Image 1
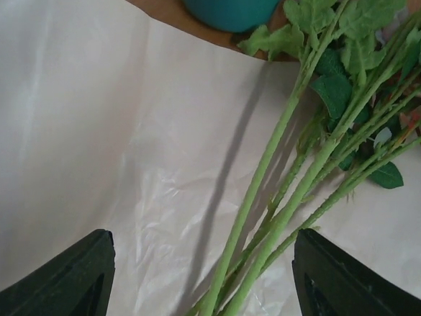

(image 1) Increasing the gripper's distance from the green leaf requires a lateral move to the left.
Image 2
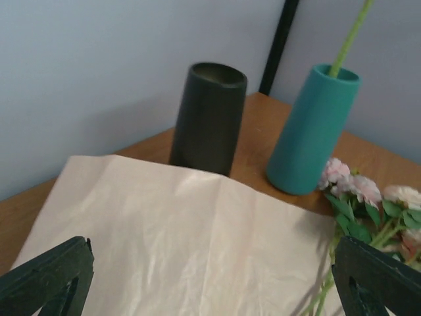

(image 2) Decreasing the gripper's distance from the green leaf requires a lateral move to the right.
